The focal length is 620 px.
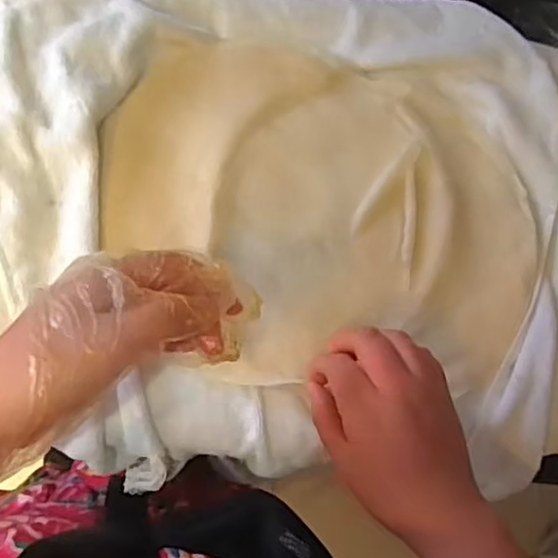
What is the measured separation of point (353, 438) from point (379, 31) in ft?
1.07

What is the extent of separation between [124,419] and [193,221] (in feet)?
0.47

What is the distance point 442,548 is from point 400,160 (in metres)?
0.27

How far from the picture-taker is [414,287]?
1.507 feet

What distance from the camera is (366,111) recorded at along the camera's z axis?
1.577 feet

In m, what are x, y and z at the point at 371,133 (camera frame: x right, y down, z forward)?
(0.071, -0.112, 0.476)

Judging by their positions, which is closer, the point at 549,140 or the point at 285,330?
the point at 285,330

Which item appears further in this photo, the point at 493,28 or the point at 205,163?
the point at 493,28

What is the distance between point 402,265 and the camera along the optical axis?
461 millimetres

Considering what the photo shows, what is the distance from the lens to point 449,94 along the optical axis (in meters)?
0.50

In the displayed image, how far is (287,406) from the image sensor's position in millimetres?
440

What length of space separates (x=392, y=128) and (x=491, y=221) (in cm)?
10.6

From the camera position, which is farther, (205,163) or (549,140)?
(549,140)

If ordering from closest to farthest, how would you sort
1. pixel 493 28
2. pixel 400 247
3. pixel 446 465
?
pixel 446 465 < pixel 400 247 < pixel 493 28

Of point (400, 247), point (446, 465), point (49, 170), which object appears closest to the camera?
point (446, 465)

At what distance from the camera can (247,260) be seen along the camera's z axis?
17.25 inches

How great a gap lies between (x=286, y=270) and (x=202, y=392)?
0.10m

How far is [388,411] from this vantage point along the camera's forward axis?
0.35 m

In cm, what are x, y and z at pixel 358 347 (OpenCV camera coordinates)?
(4.9, 4.3, 38.7)

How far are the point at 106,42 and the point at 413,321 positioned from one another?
0.29 m

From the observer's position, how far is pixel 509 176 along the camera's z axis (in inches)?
19.38

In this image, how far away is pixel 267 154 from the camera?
0.46m

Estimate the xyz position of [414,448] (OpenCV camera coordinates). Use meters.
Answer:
(0.076, 0.095, 0.347)
